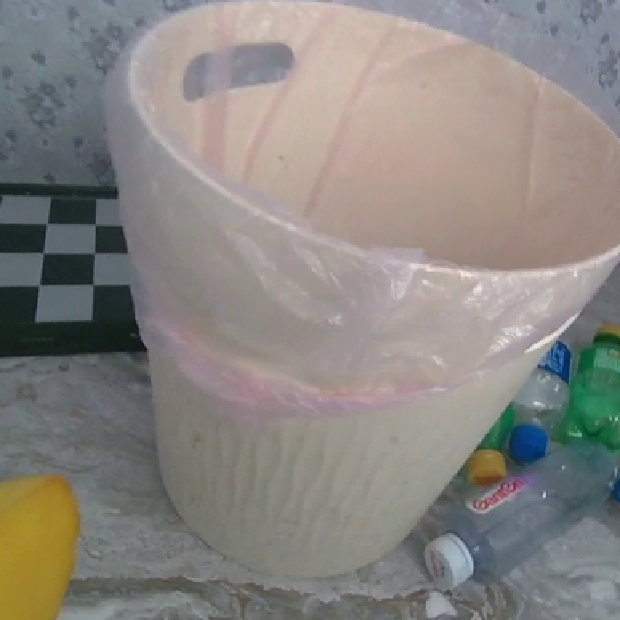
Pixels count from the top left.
Prompt: Stitching this image onto the left end of a panorama, would the white cap at (x=447, y=556) sit nearer the stitch line than the far edge?
Response: Yes

Prompt: If I push the white cap at (x=447, y=556) from its left side, will it move toward the centre or away from the centre of the photo?
Response: Away from the centre

